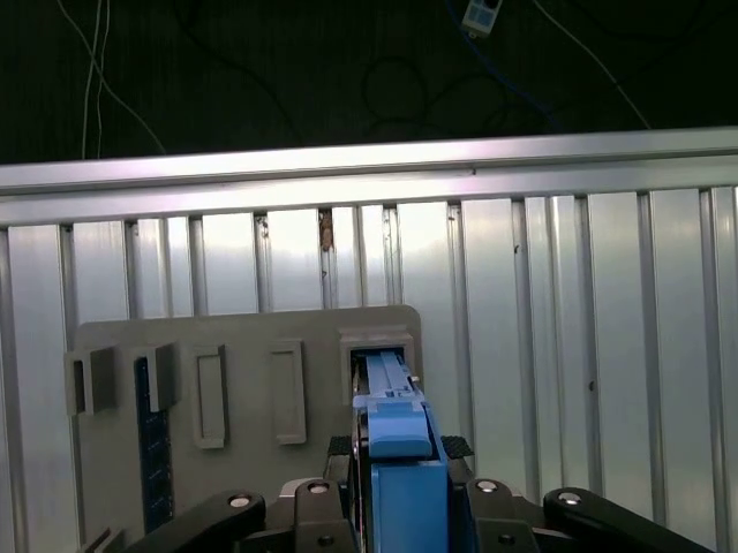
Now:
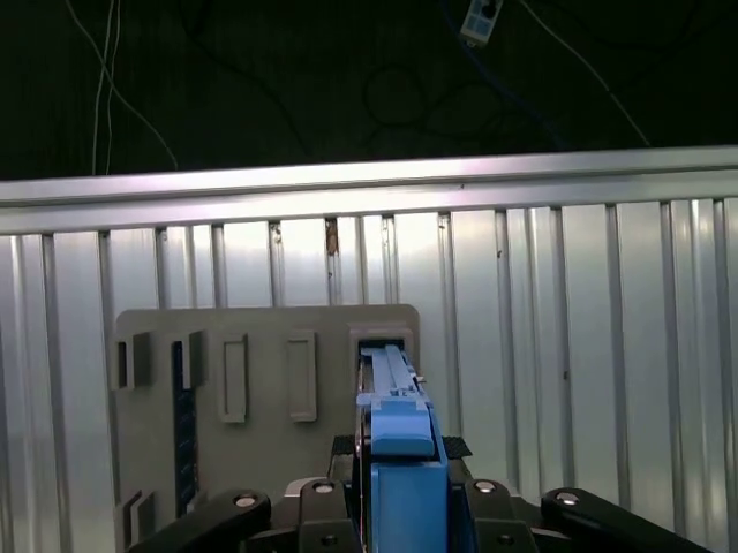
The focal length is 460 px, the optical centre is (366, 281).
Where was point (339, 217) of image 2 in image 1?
[334, 207]
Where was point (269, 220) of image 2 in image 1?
[254, 212]
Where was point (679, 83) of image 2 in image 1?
[689, 74]
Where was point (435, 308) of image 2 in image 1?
[444, 310]
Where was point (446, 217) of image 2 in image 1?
[457, 207]
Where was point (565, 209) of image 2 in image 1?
[591, 197]
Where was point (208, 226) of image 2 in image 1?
[184, 219]
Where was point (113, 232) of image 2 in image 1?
[76, 226]
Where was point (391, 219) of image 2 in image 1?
[394, 210]
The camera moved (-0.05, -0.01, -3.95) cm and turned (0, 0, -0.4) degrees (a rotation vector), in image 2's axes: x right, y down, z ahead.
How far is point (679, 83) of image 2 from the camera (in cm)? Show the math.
Match in image 1: (689, 74)
Lens distortion: small
Without the rotation = (689, 74) rotated by (0, 0, 0.4) degrees = (690, 76)
Shift in x = 690 - 679 = 11 px
Pixels from centre = 690 - 366 = 324 px
Depth = (focal length * move right - pixels from centre * move ahead) / shift = (460 * (-0.05) - 324 * (-3.95)) / 11 = (-23 - (-1279.8)) / 11 = 1256.8 / 11 = 114.3 cm
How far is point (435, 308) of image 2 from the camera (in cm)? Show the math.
Match in image 1: (444, 310)
Lens distortion: small
Without the rotation = (444, 310) rotated by (0, 0, 0.4) degrees = (444, 311)
Shift in x = 444 - 435 = 9 px, too small to triangulate
Depth by eye: about 32.3 cm
